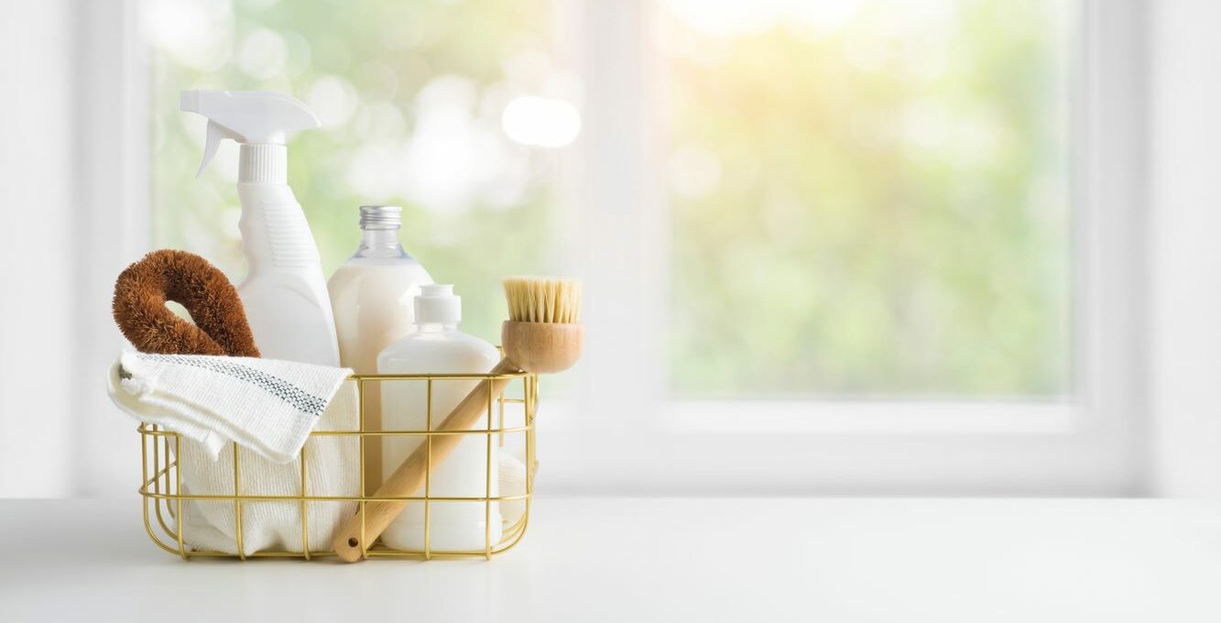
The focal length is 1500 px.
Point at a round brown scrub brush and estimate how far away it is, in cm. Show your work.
Location: (524, 351)
Endpoints: (341, 556), (580, 282)
Apparent span = sqrt((580 - 341)^2 + (556 - 282)^2) = 364 px
Physical span ≈ 23.2 cm
Distance from the camera = focal length * physical span / apparent span = 1500 * 23.2 / 364 = 95.6 cm
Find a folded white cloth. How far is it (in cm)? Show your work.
Location: (261, 439)
Endpoints: (120, 358), (352, 512)
Apparent span = sqrt((352 - 120)^2 + (512 - 358)^2) = 278 px
Physical span ≈ 17.3 cm
Distance from the camera = focal length * physical span / apparent span = 1500 * 17.3 / 278 = 93.3 cm
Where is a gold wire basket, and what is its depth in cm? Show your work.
Location: (499, 435)
Endpoints: (144, 508), (532, 450)
Apparent span = sqrt((532 - 144)^2 + (508 - 450)^2) = 392 px
Physical span ≈ 26.4 cm
Distance from the camera = focal length * physical span / apparent span = 1500 * 26.4 / 392 = 101.0 cm
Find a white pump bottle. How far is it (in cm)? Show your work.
Location: (272, 223)
Endpoints: (241, 91), (304, 362)
Apparent span = sqrt((304 - 241)^2 + (362 - 91)^2) = 278 px
Physical span ≈ 18.5 cm
Distance from the camera = focal length * physical span / apparent span = 1500 * 18.5 / 278 = 99.8 cm
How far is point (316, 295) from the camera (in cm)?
99.5
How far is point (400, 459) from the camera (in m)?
0.99
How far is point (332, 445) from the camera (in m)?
0.97
